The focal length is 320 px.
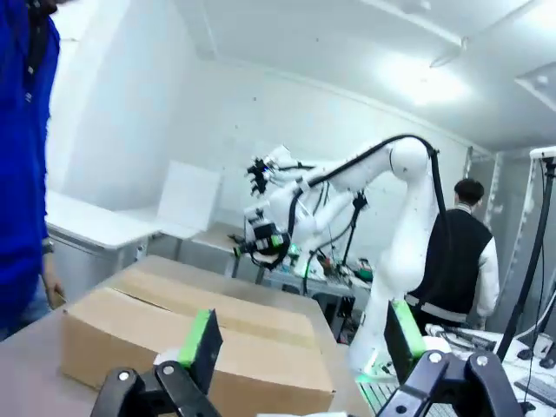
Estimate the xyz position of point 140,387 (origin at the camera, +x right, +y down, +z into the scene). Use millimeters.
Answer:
(-44, 58, 88)

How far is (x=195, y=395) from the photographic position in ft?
0.269

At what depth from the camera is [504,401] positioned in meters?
0.060

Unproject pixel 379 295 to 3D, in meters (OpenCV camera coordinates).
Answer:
(0.296, 0.220, 0.811)

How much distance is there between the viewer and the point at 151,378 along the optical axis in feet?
0.306

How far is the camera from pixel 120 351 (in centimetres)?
33.0

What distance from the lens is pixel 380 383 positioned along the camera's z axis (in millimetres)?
738

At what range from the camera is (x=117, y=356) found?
330 mm

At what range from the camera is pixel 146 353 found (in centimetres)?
33.1

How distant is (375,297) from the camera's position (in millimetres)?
821

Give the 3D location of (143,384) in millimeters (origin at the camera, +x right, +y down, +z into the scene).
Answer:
(-43, 57, 90)

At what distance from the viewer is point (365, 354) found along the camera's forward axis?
2.688ft
